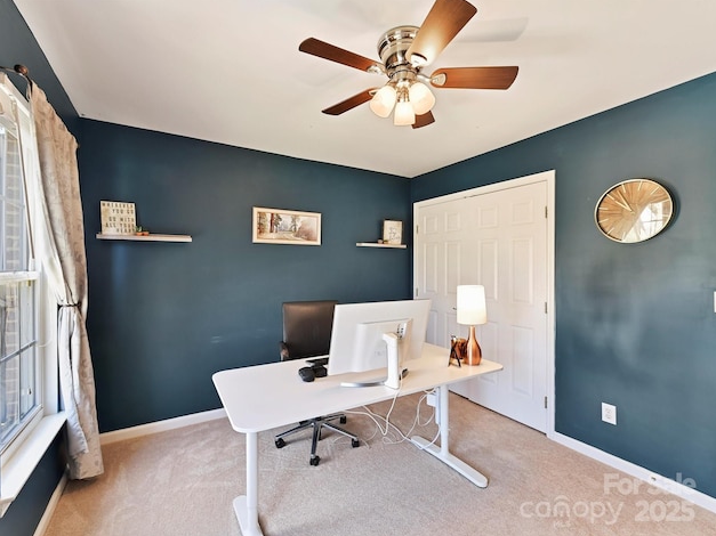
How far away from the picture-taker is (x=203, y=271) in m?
2.89

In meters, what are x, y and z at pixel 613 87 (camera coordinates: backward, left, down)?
(-2.03, -1.54, -1.09)

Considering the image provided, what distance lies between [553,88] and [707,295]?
1491mm

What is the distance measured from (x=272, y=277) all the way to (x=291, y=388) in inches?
64.7

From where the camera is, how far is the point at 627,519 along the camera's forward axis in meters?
1.81

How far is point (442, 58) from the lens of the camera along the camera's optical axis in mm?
1764

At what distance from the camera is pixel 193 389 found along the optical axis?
2851 mm

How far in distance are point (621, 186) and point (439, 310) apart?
197cm

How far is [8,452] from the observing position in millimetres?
1470

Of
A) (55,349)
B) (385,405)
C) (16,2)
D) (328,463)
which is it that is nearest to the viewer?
(16,2)

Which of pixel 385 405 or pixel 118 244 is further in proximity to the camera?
pixel 385 405

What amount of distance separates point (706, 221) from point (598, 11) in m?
1.36

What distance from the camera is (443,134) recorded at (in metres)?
2.76

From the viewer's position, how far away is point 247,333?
307cm

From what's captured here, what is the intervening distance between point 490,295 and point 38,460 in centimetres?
319

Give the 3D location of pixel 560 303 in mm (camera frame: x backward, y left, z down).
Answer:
(-2615, -1569, 280)

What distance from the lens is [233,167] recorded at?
3.01 m

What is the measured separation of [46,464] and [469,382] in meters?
3.17

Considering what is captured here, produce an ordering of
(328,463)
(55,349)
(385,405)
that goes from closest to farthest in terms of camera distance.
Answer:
(55,349)
(328,463)
(385,405)

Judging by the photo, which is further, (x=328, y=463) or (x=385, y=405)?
(x=385, y=405)

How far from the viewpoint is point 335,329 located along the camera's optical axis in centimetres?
166

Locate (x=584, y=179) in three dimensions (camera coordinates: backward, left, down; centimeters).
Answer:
(-247, -166, -65)
